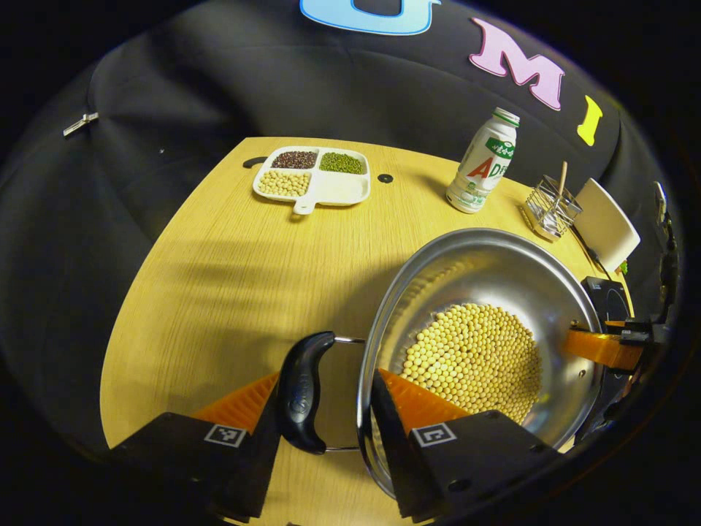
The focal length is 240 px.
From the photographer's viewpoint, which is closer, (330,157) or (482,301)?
(482,301)

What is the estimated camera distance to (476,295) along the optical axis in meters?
0.211

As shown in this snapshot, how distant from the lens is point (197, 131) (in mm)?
371

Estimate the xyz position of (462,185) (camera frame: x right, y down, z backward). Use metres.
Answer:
(0.171, -0.131, -0.307)

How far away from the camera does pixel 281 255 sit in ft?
0.742

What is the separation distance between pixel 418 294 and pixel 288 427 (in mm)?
139

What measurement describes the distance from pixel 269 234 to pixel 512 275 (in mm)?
264

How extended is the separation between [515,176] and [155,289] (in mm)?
849

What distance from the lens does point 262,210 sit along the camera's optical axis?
263 millimetres

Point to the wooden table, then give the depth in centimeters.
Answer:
(239,277), 20.2 centimeters

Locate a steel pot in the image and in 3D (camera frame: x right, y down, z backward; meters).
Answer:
[488,270], at (0.135, 0.008, -0.200)

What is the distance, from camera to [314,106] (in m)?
0.386

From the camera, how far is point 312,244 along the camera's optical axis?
0.795ft

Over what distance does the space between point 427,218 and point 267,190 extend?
215 millimetres

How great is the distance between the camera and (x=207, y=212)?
24.7 centimetres

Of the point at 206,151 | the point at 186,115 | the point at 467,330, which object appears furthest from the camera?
the point at 206,151

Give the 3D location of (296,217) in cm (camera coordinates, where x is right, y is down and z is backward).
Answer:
(-6.2, -6.1, -26.4)

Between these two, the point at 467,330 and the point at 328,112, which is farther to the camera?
the point at 328,112

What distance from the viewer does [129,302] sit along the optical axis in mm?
157
